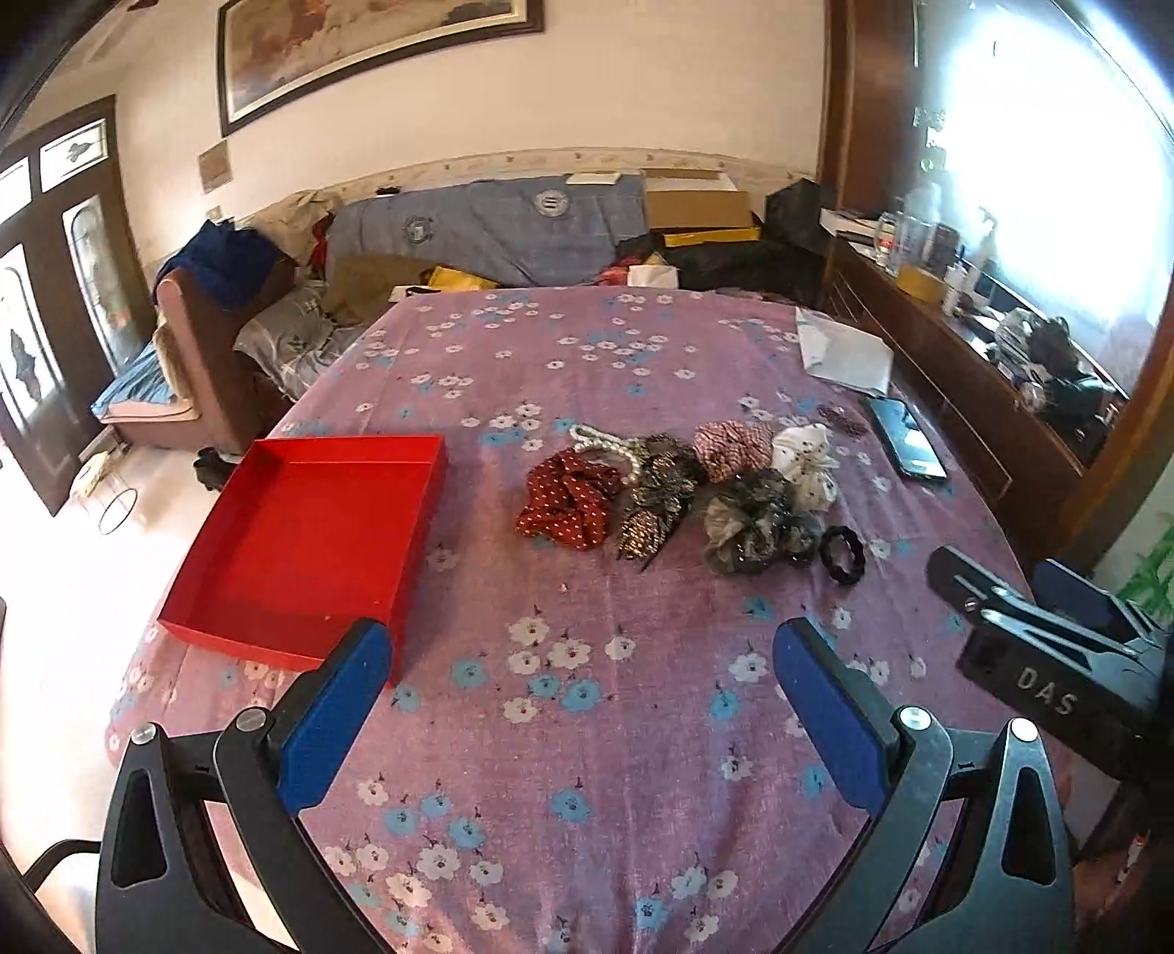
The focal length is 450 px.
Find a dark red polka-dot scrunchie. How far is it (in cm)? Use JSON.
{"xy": [572, 492], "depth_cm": 36.0}
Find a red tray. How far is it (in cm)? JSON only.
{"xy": [312, 541], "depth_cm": 35.3}
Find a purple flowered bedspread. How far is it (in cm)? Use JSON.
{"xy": [588, 763], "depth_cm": 23.9}
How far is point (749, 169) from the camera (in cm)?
142.4
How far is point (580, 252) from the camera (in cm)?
152.8
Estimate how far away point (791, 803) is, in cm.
20.8
